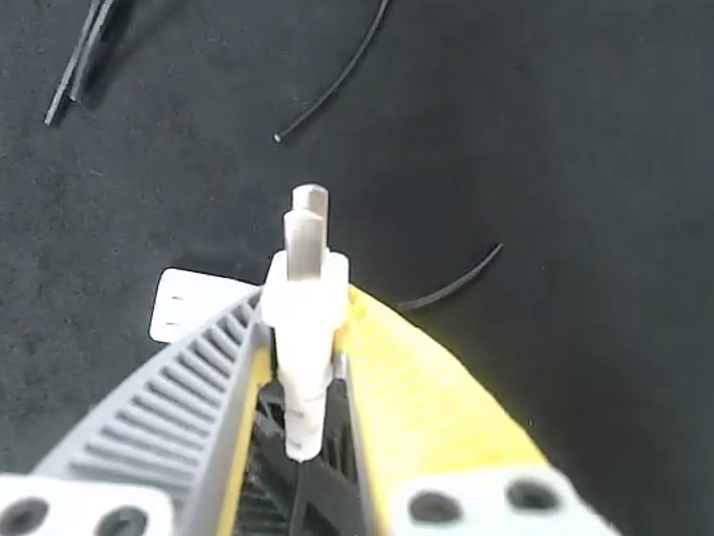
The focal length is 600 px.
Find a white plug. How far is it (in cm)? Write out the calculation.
Location: (305, 290)
Opposite edges: (266, 323), (341, 323)
Span in pixels = 341 − 266 = 75 px
Actual span ≈ 1.5 cm
Distance from the camera = focal length × actual span / span in pixels = 600 × 1.5 / 75 = 12.0 cm
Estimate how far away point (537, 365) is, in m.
0.329
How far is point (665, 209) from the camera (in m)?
0.345
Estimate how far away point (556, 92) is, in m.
0.332
